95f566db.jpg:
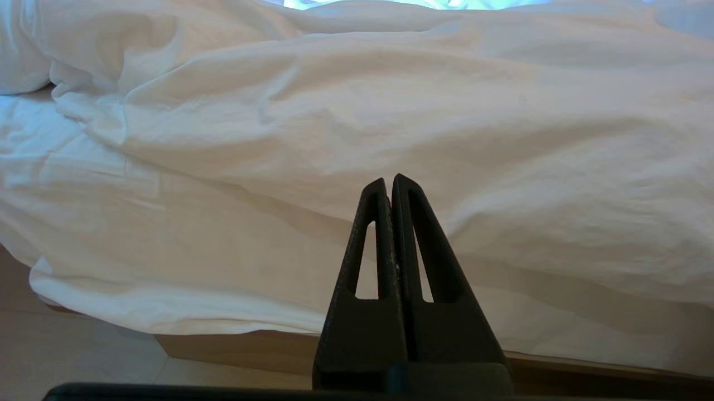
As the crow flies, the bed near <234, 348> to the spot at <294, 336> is 173 millimeters.
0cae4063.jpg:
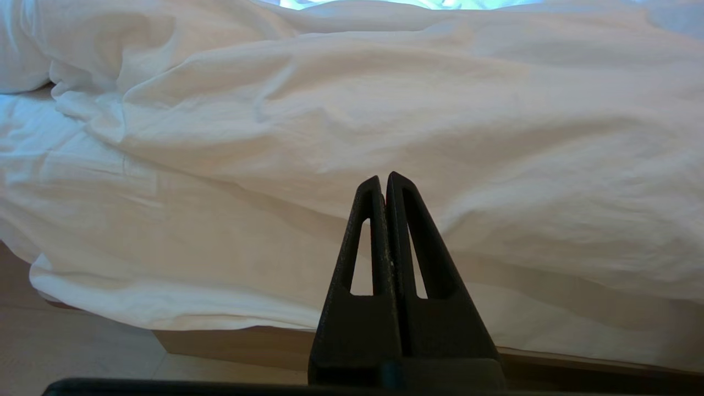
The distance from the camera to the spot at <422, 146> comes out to 300 millimeters.
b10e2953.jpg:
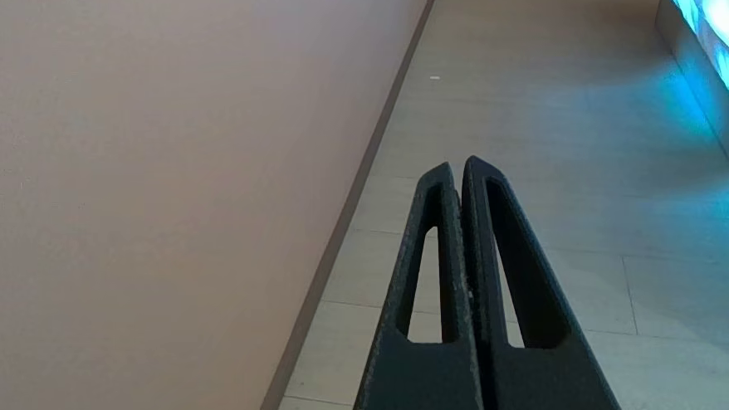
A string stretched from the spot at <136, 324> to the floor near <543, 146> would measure 1099 millimeters.
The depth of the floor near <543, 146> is 1348 millimeters.
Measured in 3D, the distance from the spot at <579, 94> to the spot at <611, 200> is 505 millimeters.
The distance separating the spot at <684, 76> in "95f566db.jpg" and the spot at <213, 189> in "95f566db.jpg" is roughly 458 millimeters.
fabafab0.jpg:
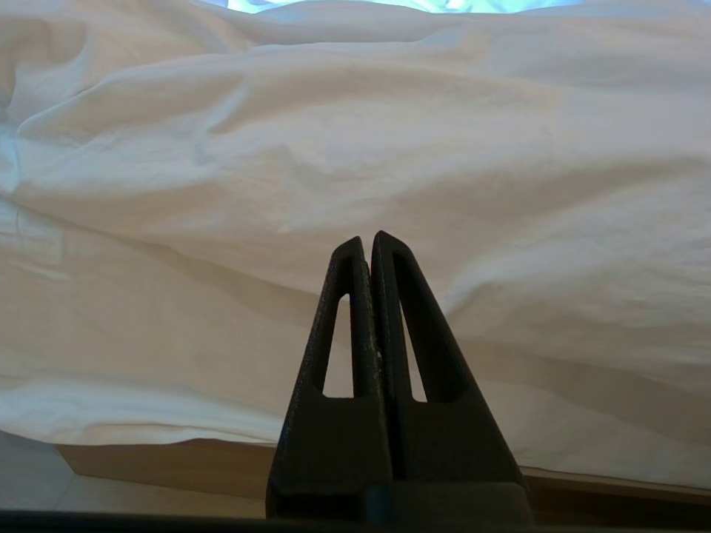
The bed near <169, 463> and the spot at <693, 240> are 658 millimeters apart.
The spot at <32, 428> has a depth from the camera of 500 millimeters.
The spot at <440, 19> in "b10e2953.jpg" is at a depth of 2063 millimeters.
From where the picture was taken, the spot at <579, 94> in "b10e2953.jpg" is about 1547 millimeters away.
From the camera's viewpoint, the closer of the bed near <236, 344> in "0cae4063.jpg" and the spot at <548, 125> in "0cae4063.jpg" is the spot at <548, 125> in "0cae4063.jpg".
